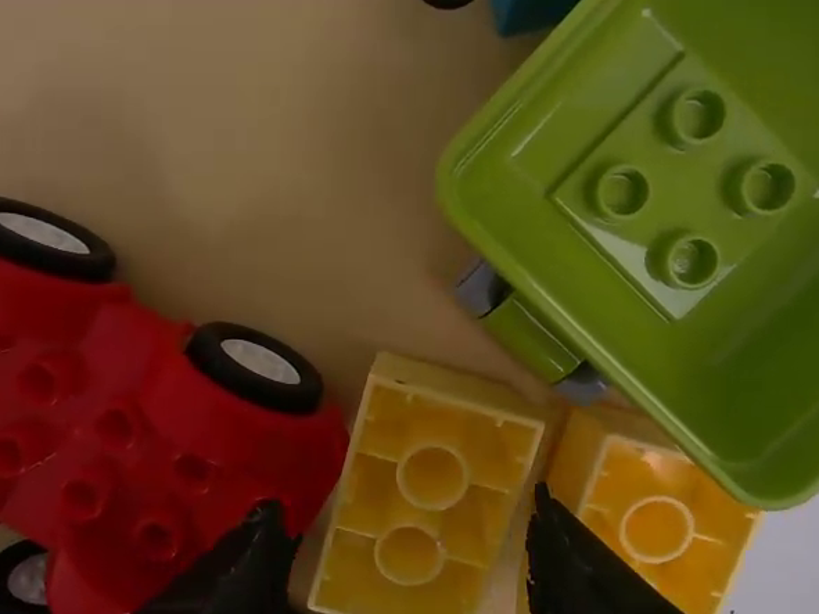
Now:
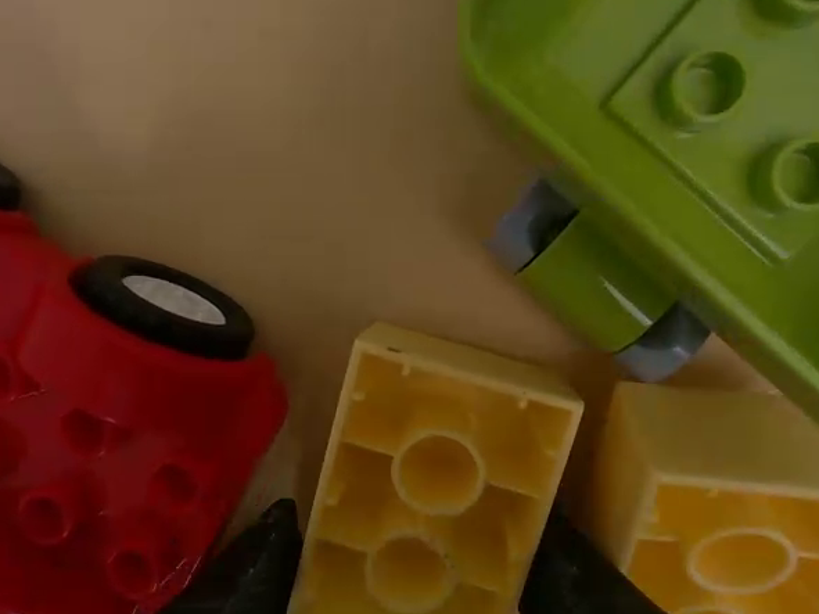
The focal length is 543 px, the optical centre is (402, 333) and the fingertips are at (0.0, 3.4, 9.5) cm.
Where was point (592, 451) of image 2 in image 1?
[550, 452]
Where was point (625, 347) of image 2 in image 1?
[560, 380]
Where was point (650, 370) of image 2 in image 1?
[583, 396]
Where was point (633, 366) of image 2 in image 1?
[570, 393]
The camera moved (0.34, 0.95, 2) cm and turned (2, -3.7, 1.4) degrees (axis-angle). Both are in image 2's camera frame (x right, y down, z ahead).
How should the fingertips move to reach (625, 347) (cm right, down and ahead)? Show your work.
Match in image 1: (560, 380)
Lens distortion: small
With the camera's turn undone = (560, 380) rotated by (-2, 3.7, -1.4) degrees = (601, 396)
Parallax in y = 396 − 347 = 49 px
Pixels from centre = 396 − 333 = 63 px
Depth = (focal length × move down − pixels from centre × move ahead) / parallax = (543 × 0.95 − 63 × 2) / 49 = (515.85 − 126) / 49 = 389.85 / 49 = 8.0 cm
Right of the camera = (x − centre x) × depth / focal length = (625 − 402) × 8.0 / 543 = 3.3 cm
Down from the camera = (y − centre y) × depth / focal length = (347 − 333) × 8.0 / 543 = 0.2 cm
From the fingertips = (right, down, depth) − fingertips = (3.3, 0.2, 8.0) − (0.0, 3.4, 9.5) = (3.3, -3.2, -1.5) cm
Is that point where the fingertips would close? no
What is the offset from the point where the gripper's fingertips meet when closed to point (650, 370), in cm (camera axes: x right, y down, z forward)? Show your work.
Match in image 1: (583, 396)
Lens distortion: small
With the camera's turn undone = (583, 396) rotated by (-2, 3.7, -1.4) degrees = (626, 412)
Parallax in y = 412 − 370 = 42 px
Pixels from centre = 412 − 333 = 79 px
Depth = (focal length × move down − pixels from centre × move ahead) / parallax = (543 × 0.95 − 79 × 2) / 42 = (515.85 − 158) / 42 = 357.85 / 42 = 8.5 cm
Right of the camera = (x − centre x) × depth / focal length = (650 − 402) × 8.5 / 543 = 3.9 cm
Down from the camera = (y − centre y) × depth / focal length = (370 − 333) × 8.5 / 543 = 0.6 cm
From the fingertips = (right, down, depth) − fingertips = (3.9, 0.6, 8.5) − (0.0, 3.4, 9.5) = (3.9, -2.8, -1.0) cm
Is that point where the fingertips would close? no
